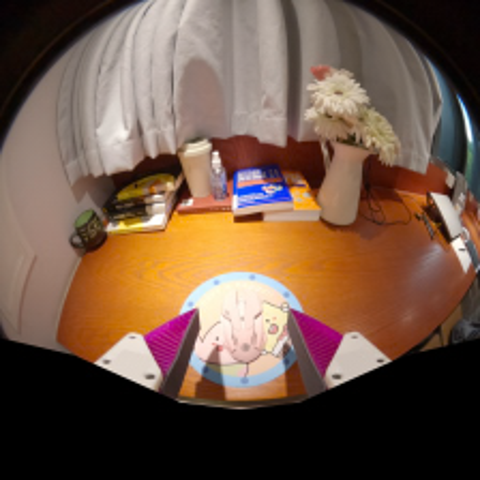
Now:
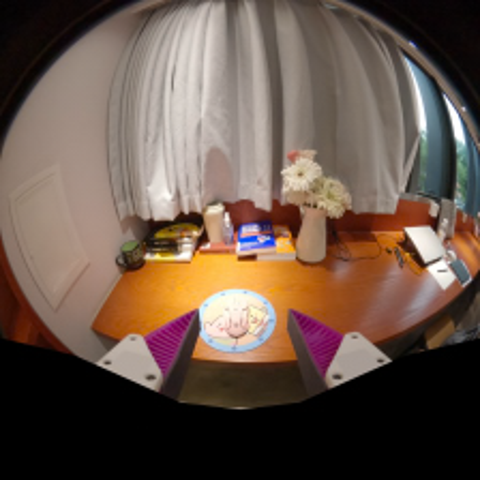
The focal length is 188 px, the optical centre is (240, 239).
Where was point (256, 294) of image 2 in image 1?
[269, 280]
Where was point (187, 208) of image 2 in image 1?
[154, 149]
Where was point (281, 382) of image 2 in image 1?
hidden
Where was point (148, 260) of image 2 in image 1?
[110, 232]
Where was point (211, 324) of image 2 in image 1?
[202, 339]
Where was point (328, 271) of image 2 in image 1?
[363, 238]
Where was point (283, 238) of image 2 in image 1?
[299, 190]
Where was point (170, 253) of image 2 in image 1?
[137, 220]
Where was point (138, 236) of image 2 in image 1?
[98, 203]
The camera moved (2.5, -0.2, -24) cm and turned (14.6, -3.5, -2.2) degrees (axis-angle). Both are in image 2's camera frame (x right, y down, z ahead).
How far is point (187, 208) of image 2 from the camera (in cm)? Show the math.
Same point in image 1: (154, 149)
Lens distortion: too large to triangulate
Depth by eye: about 64.7 cm
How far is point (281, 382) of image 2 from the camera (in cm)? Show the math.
Same point in image 1: hidden, so can't triangulate
Depth by eye: about 88.0 cm
